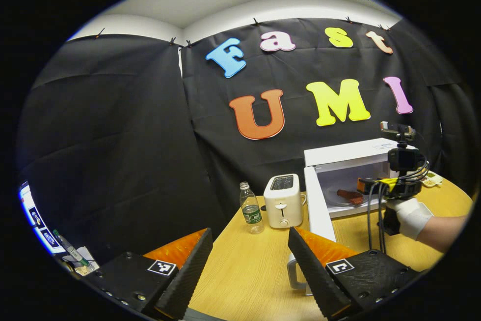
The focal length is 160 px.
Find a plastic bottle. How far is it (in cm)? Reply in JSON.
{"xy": [249, 206], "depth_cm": 47.1}
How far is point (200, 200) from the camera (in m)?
0.825
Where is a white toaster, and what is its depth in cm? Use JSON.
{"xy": [282, 194], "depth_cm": 46.6}
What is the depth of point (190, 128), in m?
0.821
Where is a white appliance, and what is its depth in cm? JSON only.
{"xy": [341, 163], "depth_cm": 39.6}
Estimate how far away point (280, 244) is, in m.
0.420
